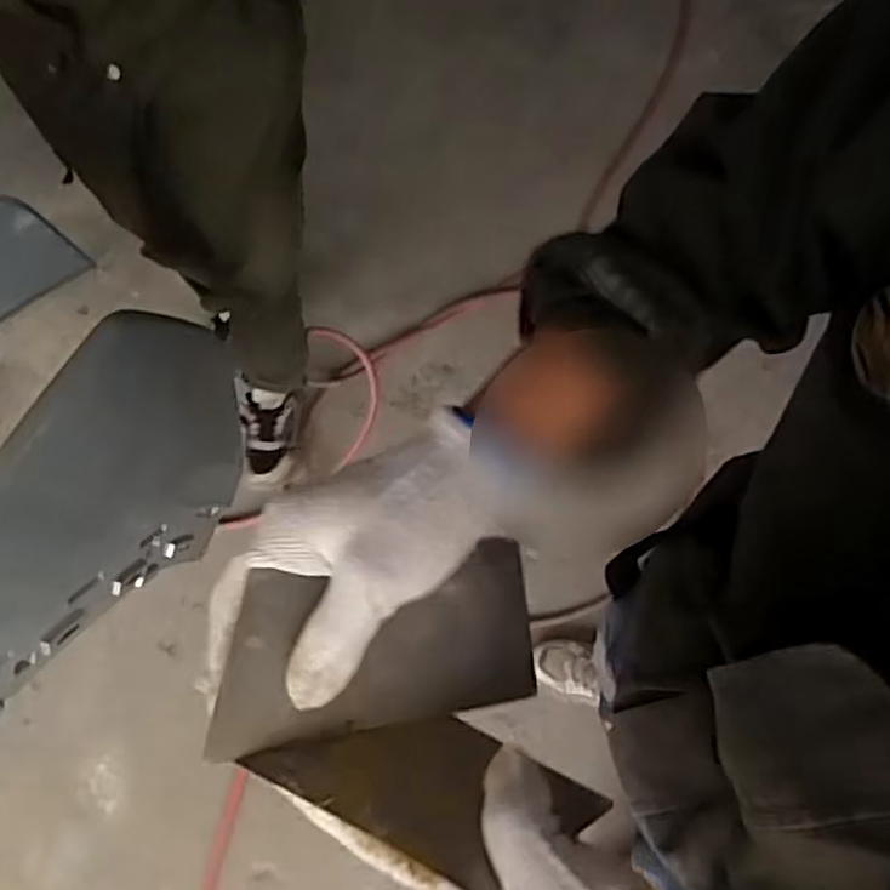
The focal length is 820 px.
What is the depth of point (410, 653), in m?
0.345
